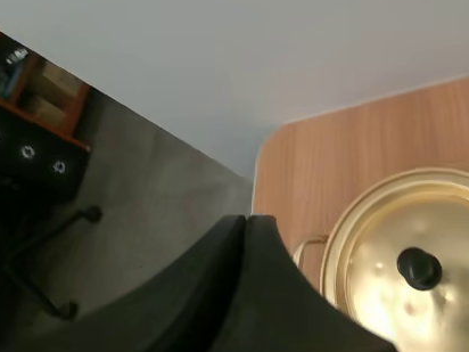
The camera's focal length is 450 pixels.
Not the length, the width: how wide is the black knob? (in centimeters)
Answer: 3.1
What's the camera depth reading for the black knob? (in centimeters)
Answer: 30.1
